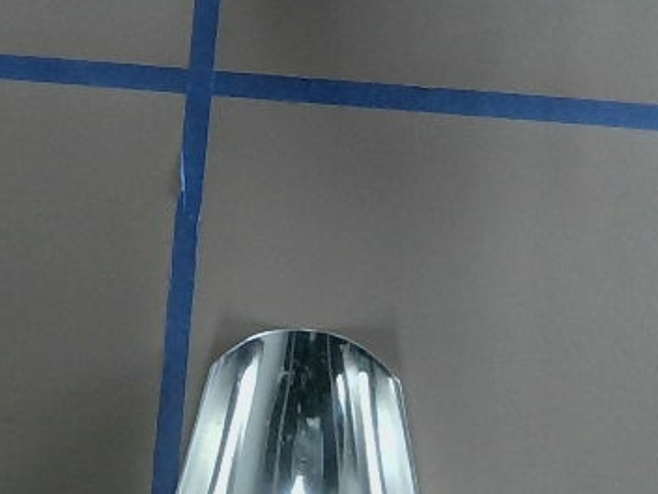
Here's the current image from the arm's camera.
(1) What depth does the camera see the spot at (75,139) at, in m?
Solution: 0.335 metres
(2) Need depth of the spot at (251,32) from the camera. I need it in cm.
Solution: 33.9 centimetres
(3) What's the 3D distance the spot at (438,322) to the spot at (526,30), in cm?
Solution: 12.0 centimetres
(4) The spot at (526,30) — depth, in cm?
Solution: 34.5 centimetres
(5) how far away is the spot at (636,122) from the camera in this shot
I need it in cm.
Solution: 34.8 centimetres
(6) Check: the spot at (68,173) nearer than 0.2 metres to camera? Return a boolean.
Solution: false
